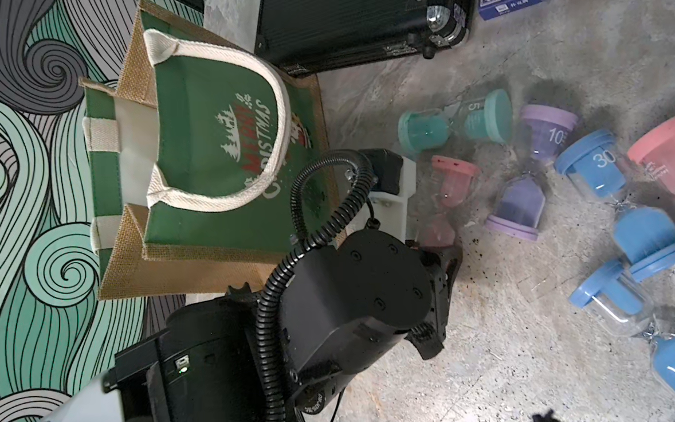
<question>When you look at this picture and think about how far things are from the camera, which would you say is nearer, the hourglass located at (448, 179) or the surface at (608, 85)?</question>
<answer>The surface at (608, 85).</answer>
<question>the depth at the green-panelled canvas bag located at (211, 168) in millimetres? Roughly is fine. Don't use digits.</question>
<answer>Three hundred seventy millimetres.</answer>
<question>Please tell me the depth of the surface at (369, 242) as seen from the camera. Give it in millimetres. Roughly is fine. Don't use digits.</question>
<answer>Two hundred eighteen millimetres.</answer>
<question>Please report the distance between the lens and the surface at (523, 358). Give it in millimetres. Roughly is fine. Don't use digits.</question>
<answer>Three hundred forty-two millimetres.</answer>
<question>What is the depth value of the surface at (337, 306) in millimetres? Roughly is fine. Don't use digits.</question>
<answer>One hundred eighty-one millimetres.</answer>
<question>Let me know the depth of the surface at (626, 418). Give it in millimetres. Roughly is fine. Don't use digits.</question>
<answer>Two hundred ninety-two millimetres.</answer>
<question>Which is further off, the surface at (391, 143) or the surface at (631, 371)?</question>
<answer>The surface at (391, 143).</answer>
